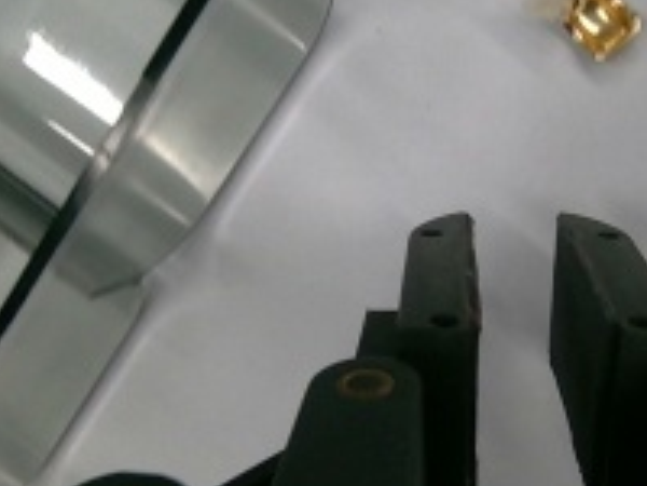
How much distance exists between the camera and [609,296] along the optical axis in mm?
74

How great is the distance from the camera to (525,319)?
0.393 feet

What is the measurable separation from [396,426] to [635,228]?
7.0 centimetres

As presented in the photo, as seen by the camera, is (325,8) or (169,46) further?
(325,8)

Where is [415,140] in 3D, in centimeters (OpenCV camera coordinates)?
(1.6, -1.8, 12.1)

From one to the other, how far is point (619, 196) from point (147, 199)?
0.077 m

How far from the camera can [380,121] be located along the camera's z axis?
0.122m

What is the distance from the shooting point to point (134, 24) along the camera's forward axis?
13.1 cm

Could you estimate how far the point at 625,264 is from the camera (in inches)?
3.15

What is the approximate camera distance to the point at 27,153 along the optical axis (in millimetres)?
140

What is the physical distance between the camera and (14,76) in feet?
0.455

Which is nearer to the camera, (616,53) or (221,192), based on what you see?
(616,53)

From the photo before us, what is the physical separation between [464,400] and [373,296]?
0.055 meters

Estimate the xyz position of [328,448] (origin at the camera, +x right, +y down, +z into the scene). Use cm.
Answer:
(0.1, 1.8, 6.1)

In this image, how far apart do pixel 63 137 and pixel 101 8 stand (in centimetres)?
2.4

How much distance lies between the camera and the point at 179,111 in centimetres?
10.0

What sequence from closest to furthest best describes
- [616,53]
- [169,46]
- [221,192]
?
[169,46] → [616,53] → [221,192]
